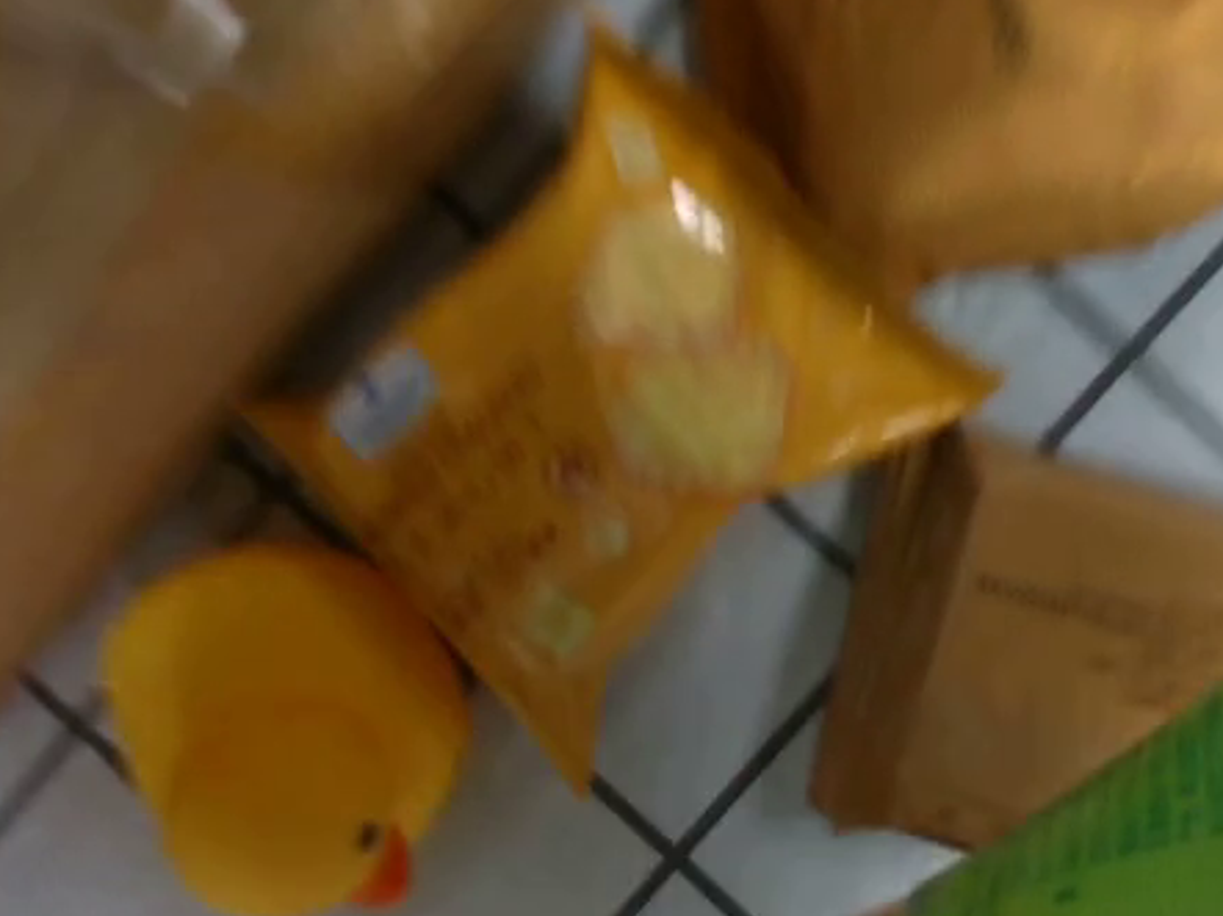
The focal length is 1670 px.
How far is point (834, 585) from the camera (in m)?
0.244
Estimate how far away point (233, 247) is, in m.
0.179
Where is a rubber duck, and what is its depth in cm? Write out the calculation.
Location: (283, 770)
Opposite edges: (128, 773), (462, 684)
Apparent span = sqrt((462 - 128)**2 + (773 - 684)**2) = 346 px
Actual span ~ 4.6 cm
Distance = focal length * actual span / apparent span = 1670 * 4.6 / 346 = 22.2 cm
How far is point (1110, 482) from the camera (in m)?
0.232
